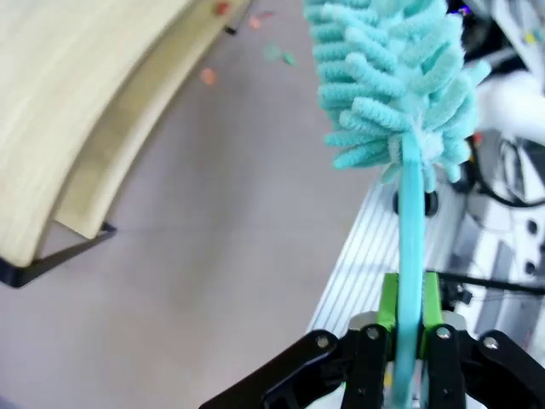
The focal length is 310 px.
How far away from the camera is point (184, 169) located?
488 mm

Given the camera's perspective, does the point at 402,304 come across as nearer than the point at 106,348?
Yes

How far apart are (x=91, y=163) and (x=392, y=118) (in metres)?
0.421

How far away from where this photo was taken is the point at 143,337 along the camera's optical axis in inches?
16.70

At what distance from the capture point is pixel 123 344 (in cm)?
40.3

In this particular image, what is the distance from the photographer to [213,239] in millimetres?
515

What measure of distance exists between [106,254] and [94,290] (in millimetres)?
57

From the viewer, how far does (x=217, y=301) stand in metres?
0.509

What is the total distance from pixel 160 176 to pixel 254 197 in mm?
181

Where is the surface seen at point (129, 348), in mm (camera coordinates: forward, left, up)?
(408, 229, -196)

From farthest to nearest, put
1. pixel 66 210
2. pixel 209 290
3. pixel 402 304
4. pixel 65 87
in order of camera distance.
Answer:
pixel 209 290 → pixel 66 210 → pixel 65 87 → pixel 402 304

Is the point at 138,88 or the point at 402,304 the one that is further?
the point at 138,88

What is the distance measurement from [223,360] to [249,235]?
0.232 metres

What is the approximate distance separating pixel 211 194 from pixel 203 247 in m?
0.092

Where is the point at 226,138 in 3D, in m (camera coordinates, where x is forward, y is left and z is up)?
(0.541, 0.096, 0.149)

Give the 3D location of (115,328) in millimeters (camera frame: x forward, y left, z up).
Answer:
(398, 246, -162)

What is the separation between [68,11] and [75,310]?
1.274 ft

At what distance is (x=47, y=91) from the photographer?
21.1cm

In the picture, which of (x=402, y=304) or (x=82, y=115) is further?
(x=82, y=115)

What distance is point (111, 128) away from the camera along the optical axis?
40.8cm

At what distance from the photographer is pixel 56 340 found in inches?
13.32

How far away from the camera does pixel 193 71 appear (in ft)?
1.650

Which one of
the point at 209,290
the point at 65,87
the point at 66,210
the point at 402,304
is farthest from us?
the point at 209,290
